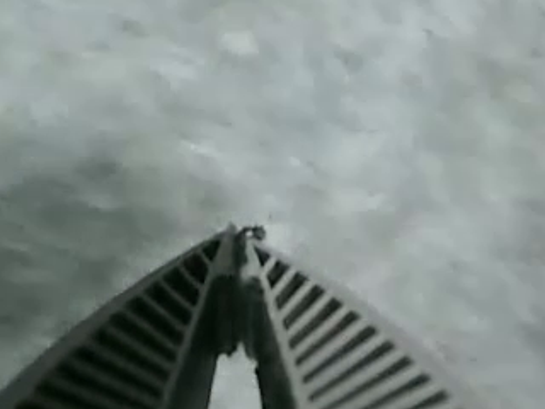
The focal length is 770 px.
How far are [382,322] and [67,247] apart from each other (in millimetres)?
81

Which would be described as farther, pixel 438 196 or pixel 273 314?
pixel 438 196

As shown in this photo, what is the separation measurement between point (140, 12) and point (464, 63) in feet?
0.24

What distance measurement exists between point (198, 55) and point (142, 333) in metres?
0.08

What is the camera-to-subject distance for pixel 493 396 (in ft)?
0.54

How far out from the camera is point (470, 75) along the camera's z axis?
168mm

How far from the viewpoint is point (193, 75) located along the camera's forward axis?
0.544 feet

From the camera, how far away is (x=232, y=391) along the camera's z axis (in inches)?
6.35

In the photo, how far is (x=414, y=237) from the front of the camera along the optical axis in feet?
0.54

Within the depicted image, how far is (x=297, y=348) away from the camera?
0.10m

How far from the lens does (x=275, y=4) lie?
16.8cm

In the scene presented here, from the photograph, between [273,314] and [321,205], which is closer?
[273,314]

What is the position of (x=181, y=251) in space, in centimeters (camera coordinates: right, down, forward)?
(-1.9, 1.0, 16.3)

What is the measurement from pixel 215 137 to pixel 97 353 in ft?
0.24

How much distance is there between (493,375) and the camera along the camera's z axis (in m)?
0.16

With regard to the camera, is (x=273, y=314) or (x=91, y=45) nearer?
(x=273, y=314)

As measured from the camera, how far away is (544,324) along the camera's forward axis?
16.4 cm

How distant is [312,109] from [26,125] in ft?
0.20

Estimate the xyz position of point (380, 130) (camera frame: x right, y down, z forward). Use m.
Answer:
(0.024, -0.016, 0.166)

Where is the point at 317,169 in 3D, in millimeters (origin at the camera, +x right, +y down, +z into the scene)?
(10, -8, 165)

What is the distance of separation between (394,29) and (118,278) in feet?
0.26
